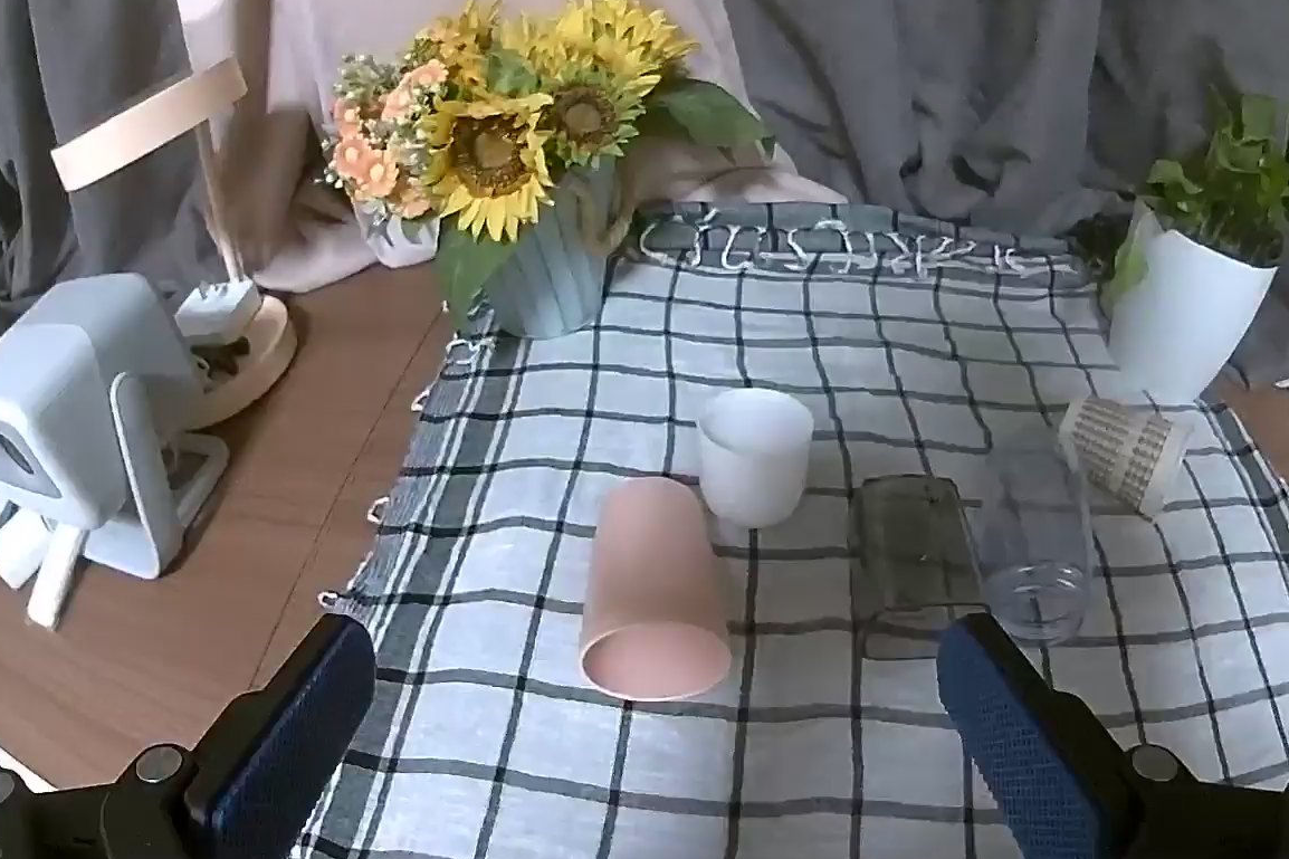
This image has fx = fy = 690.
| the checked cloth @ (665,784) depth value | 30.5 cm |
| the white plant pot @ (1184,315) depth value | 42.3 cm |
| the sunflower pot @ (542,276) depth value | 52.5 cm |
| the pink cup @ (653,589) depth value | 31.4 cm |
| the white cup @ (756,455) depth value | 37.1 cm |
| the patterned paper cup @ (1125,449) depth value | 38.2 cm |
